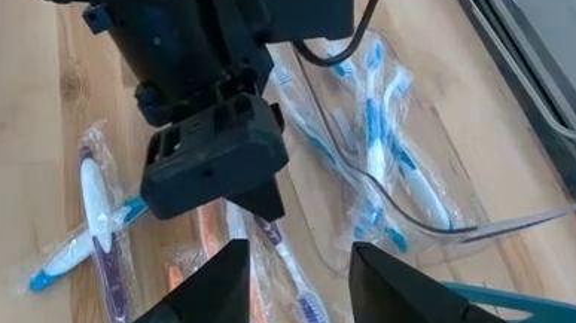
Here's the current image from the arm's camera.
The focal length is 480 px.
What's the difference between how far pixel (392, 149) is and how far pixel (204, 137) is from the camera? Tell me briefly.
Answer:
Pixel (392, 149) is farther by 20.2 centimeters.
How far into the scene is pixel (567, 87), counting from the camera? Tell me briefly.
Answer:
Estimated at 201.5 centimeters.
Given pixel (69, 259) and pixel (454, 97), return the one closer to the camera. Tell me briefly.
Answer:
Pixel (69, 259) is nearer the lens.
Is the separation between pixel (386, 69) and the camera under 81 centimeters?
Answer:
yes
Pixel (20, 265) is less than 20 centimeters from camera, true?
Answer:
no
